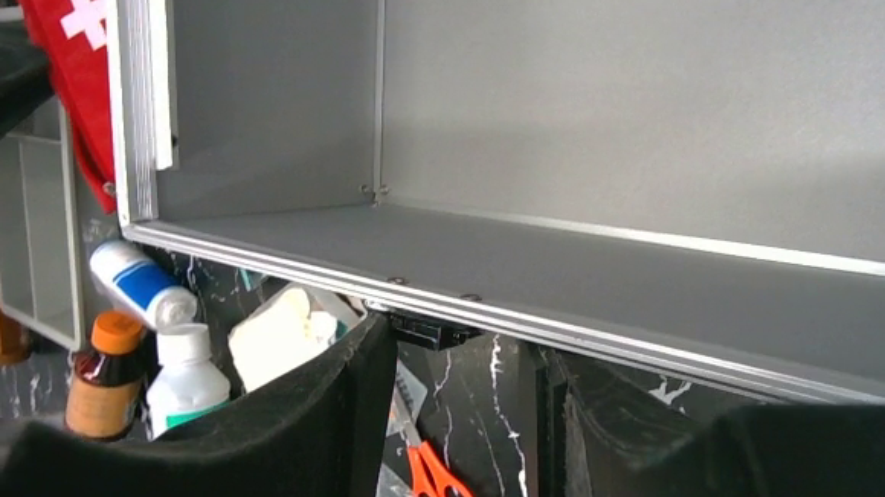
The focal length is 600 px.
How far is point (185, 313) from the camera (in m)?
0.374
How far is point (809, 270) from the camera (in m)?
0.183
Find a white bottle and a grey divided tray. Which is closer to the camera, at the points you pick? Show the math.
White bottle: pixel (133, 281), depth ≈ 38.0 cm
Grey divided tray: pixel (643, 124), depth ≈ 21.4 cm
Compare the depths: 21.4 < 38.0
Closer to the camera: grey divided tray
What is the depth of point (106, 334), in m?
0.398
